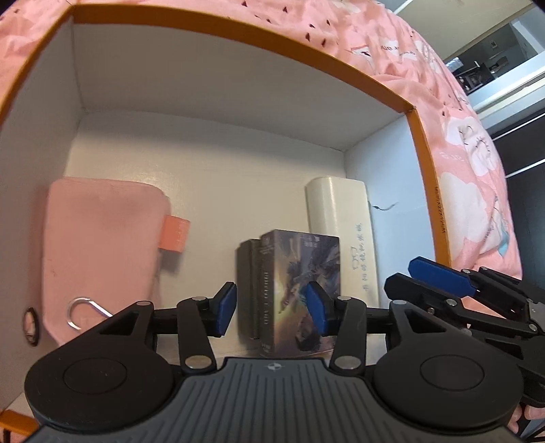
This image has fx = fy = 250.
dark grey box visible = yes
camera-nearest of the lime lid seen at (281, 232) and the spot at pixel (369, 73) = not found
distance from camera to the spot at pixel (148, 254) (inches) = 5.5
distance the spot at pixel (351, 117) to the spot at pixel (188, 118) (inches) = 6.1
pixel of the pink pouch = (102, 238)
